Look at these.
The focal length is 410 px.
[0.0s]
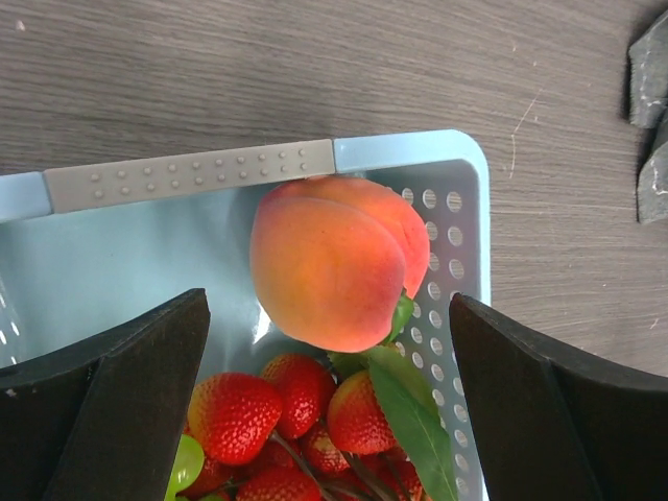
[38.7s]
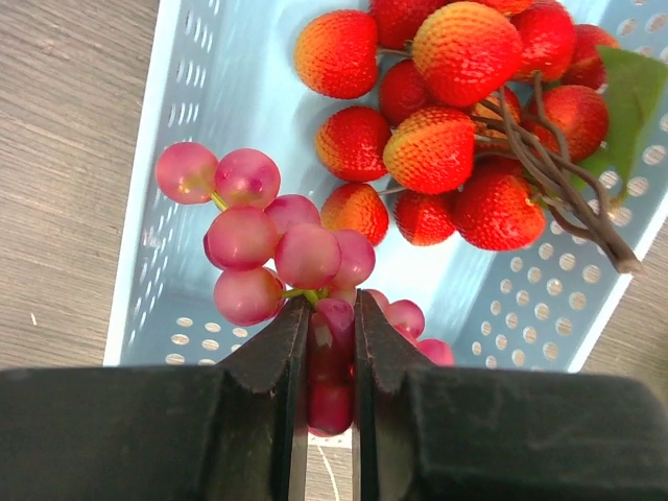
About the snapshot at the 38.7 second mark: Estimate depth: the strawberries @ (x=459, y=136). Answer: 15.9 centimeters
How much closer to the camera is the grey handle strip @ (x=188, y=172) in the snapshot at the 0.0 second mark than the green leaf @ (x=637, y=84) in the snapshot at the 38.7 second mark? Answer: 5.9 centimeters
